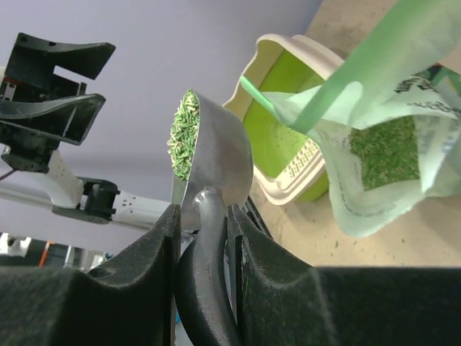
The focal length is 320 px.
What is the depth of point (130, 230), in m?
1.276
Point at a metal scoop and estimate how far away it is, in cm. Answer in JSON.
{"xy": [219, 183], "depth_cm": 16.7}
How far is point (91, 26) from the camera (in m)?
0.795
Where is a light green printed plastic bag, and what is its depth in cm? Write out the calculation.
Location: (348, 114)
Opposite edges: (358, 46), (440, 195)
Size in pixels = √((440 - 358)² + (195 - 46)²) = 170 px
True size ≈ 15.4 cm
Depth = focal length · true size / size in pixels = 320 · 15.4 / 170 = 29.0 cm
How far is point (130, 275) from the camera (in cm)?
6.7
